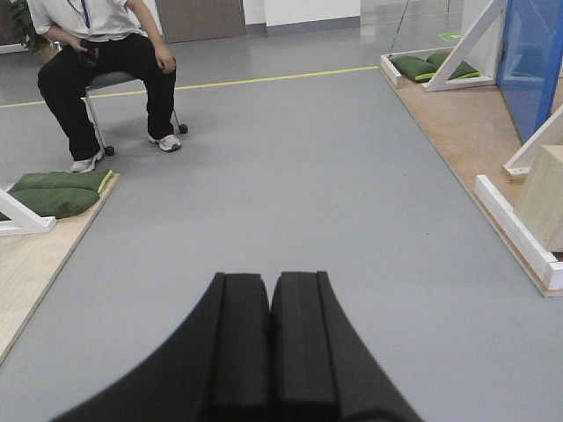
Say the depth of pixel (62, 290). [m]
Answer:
Pixel (62, 290) has a depth from the camera of 1.474 meters.
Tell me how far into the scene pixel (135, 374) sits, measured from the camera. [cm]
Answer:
The estimated depth of pixel (135, 374) from the camera is 9.2 centimeters.
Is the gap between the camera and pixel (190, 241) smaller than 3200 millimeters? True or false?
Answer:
True.
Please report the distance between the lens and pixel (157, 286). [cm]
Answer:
Looking through the camera, pixel (157, 286) is about 143.8 centimeters away.
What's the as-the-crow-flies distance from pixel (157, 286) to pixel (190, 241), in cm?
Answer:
The segment joining pixel (157, 286) and pixel (190, 241) has a length of 24.6 centimeters.
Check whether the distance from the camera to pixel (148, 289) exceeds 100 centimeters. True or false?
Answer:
True.
